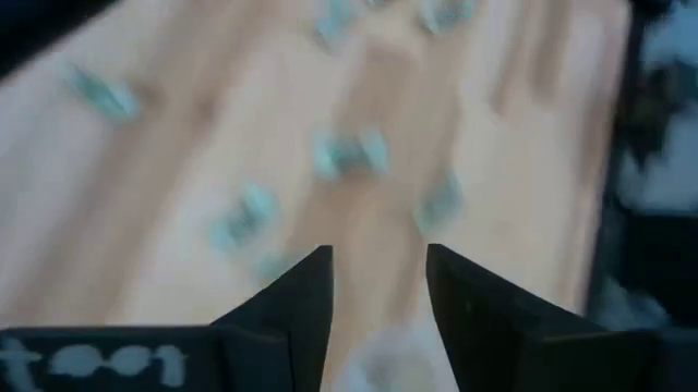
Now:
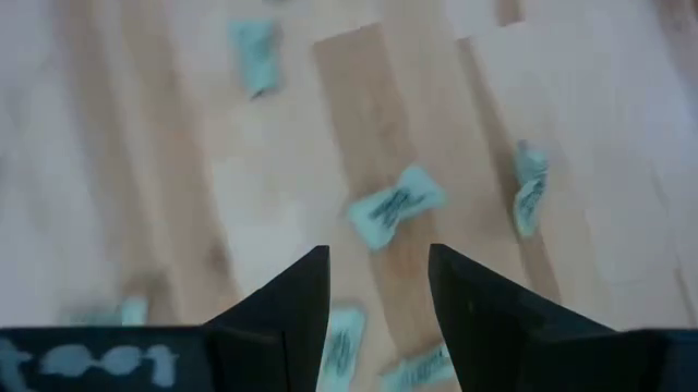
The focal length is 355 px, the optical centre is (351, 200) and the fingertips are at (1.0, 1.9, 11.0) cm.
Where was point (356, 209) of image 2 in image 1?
[324, 143]
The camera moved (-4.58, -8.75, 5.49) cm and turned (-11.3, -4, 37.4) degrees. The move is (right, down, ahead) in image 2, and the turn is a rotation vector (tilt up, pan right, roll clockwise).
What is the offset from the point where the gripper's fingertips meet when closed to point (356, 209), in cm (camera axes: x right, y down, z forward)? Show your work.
Same point in image 1: (324, 143)
Lens distortion: small
Without the rotation = (324, 143) rotated by (11.3, 4, -37.4) degrees = (294, 96)
Disparity in y = 96 − 209 = -113 px
Pixels from centre = 96 − 200 = -104 px
Depth = (focal length × move down − pixels from centre × move ahead) ÷ disparity = (355 × (-8.75) − (-104) × 5.49) ÷ (-113) = (-3106.25 − (-570.96)) ÷ (-113) = -2535.29 ÷ (-113) = 22.4 cm
Right of the camera = (x − centre x) × depth ÷ focal length = (356 − 351) × 22.4 ÷ 355 = 0.3 cm
Down from the camera = (y − centre y) × depth ÷ focal length = (209 − 200) × 22.4 ÷ 355 = 0.6 cm
From the fingertips = (right, down, depth) − fingertips = (0.3, 0.6, 22.4) − (1.0, 1.9, 11.0) = (-0.7, -1.3, 11.4) cm
Between the fingers? no
